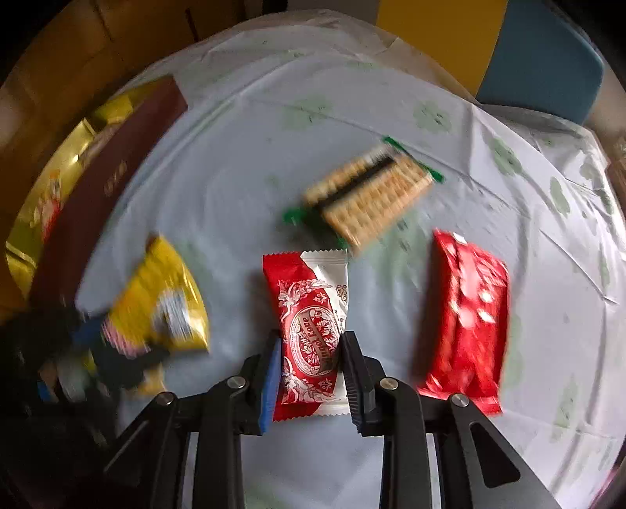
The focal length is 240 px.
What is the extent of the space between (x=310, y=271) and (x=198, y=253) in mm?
79

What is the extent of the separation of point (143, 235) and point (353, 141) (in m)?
0.19

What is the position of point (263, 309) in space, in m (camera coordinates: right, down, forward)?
(-0.027, 0.021, 0.137)

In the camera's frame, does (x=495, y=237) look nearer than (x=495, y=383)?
No

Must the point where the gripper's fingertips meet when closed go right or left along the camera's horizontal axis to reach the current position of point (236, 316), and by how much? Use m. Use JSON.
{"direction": "left", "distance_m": 0.045}

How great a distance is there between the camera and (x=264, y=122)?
0.19 metres

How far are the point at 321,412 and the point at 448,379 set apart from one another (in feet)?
0.24

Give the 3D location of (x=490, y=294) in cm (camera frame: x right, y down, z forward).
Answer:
(11.7, 1.4, 12.3)

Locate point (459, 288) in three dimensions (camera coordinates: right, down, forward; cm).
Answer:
(9.0, 0.9, 12.5)

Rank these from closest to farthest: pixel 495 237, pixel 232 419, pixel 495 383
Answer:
pixel 232 419 → pixel 495 383 → pixel 495 237

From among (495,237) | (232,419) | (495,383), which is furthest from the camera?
(495,237)

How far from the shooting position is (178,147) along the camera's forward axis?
7.28 inches

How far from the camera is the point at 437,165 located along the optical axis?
0.17 m

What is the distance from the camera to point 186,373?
0.12 m

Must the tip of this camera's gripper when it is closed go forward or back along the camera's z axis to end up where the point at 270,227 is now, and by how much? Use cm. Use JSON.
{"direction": "forward", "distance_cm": 2.5}

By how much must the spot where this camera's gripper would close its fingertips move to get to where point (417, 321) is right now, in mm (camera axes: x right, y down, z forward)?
(63, -7, 4)

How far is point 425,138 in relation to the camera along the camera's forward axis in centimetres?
18.2

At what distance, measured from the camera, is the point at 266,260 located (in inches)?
5.06

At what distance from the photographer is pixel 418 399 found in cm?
6.9

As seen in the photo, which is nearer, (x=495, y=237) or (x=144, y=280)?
(x=144, y=280)

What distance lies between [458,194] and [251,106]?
8.44 inches

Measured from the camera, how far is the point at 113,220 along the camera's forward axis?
0.16 m

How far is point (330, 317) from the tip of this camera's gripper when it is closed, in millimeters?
20

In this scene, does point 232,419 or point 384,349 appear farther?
point 384,349

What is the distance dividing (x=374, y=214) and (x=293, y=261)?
0.184 ft

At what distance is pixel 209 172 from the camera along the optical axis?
0.561ft

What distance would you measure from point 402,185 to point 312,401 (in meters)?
0.14
